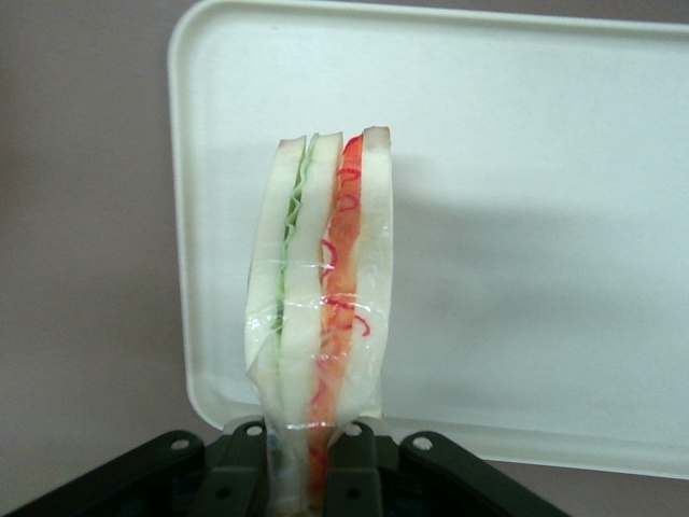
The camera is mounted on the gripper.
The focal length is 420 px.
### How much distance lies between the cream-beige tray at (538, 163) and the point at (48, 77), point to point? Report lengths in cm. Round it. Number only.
28

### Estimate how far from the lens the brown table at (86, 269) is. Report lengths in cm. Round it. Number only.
27

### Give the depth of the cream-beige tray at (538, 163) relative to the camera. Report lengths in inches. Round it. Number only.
9

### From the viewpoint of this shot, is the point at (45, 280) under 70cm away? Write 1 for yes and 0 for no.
1

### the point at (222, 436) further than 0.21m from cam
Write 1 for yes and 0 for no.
0

